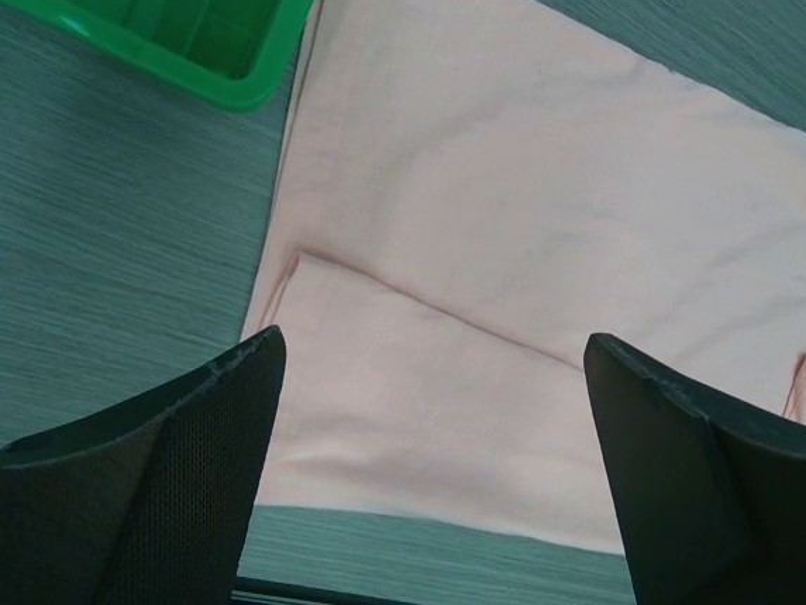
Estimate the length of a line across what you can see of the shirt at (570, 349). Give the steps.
True size ≈ 32.8 cm
Opposite edges: (530, 536), (634, 52)
Apparent size = √((634 − 530)² + (536 − 52)²) = 495 px
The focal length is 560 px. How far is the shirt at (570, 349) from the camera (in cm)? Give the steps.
Distance = focal length × true size ÷ apparent size = 560 × 32.8 ÷ 495 = 37.1 cm
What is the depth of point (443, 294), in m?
0.330
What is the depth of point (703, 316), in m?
0.403
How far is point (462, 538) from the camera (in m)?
0.352
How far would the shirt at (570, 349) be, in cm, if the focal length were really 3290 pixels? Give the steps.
Distance = focal length × true size ÷ apparent size = 3290 × 32.8 ÷ 495 = 218.0 cm
